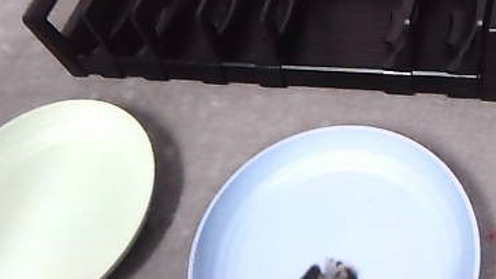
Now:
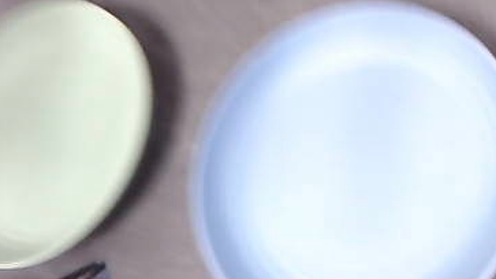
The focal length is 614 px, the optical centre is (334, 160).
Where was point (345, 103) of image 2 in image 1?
[326, 204]
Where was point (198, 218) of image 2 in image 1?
out of view
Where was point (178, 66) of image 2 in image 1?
[179, 163]
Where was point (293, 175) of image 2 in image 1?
[275, 261]
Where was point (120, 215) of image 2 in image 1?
out of view
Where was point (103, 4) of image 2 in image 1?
[116, 107]
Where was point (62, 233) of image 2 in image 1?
out of view
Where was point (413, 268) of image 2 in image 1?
out of view
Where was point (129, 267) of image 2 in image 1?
out of view
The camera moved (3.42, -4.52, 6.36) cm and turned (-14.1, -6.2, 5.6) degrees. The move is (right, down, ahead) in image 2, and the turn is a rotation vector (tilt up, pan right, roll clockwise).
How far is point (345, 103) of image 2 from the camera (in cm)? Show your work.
In image 1: (326, 204)
Lens distortion: small
With the camera's turn undone = (326, 204) rotated by (14.1, 6.2, -5.6) degrees = (390, 49)
Shift in y = 49 − 103 = -54 px
Pixels from centre = 49 − 160 = -111 px
Depth = (focal length × move down − pixels from centre × move ahead) / shift = (614 × (-4.52) − (-111) × 6.36) / (-54) = (-2775.28 − (-705.96)) / (-54) = -2069.32 / (-54) = 38.3 cm
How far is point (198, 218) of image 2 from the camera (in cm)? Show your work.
In image 1: out of view, so can't triangulate
Depth by eye ≈ 38.1 cm
